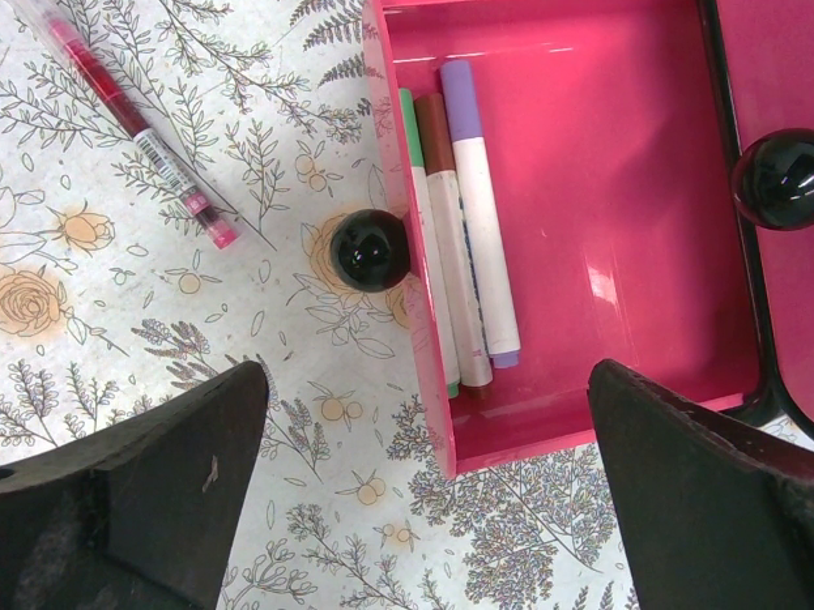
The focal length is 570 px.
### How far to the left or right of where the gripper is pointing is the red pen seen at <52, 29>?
155 millimeters to the left

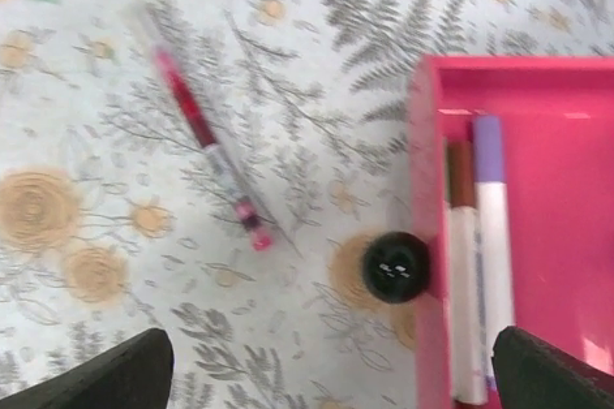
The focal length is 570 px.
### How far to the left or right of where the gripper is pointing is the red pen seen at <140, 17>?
101 millimeters to the left

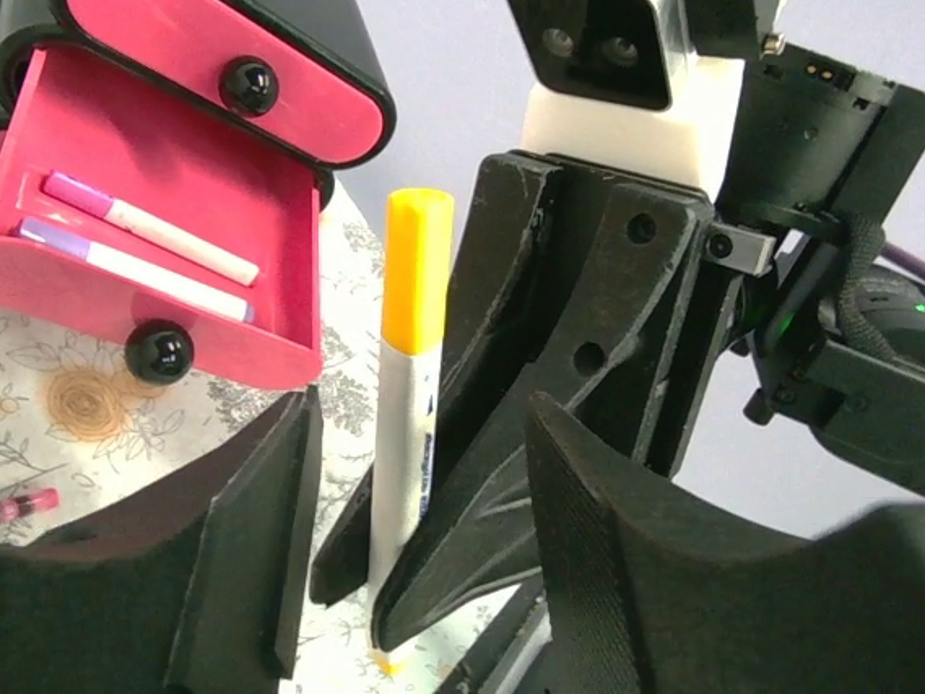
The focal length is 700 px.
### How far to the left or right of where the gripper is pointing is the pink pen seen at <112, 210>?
157 millimeters to the left

